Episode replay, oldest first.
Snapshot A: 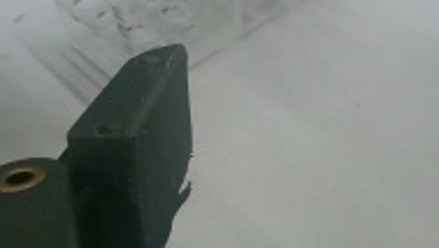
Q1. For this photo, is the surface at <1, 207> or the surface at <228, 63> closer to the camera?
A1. The surface at <1, 207>.

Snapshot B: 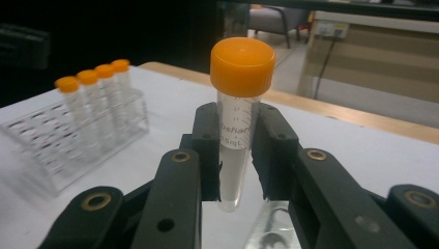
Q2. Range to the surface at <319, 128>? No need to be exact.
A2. 0.39 m.

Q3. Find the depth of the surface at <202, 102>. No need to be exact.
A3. 0.46 m.

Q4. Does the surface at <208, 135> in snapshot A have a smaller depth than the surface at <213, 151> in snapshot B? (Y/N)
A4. N.

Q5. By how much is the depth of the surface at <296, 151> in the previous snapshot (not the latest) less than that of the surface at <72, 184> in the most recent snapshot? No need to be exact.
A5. 0.04 m.

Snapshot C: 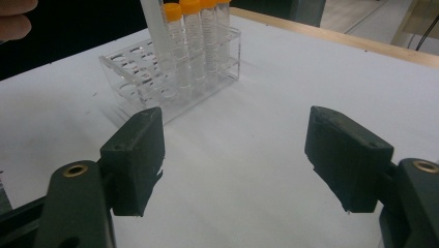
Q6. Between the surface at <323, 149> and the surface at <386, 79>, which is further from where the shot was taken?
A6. The surface at <386, 79>.

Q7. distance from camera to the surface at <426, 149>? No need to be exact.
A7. 0.23 m.

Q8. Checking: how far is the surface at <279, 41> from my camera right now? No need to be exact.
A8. 0.42 m.

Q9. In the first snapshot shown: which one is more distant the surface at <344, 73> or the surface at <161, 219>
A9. The surface at <344, 73>.

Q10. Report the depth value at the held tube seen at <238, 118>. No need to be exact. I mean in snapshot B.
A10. 0.09 m.

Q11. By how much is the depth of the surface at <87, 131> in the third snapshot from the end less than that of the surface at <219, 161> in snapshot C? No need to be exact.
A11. 0.15 m.

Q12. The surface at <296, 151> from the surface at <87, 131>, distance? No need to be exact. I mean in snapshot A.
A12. 0.18 m.

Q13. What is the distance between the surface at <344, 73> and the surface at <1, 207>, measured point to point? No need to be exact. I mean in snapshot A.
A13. 0.23 m.

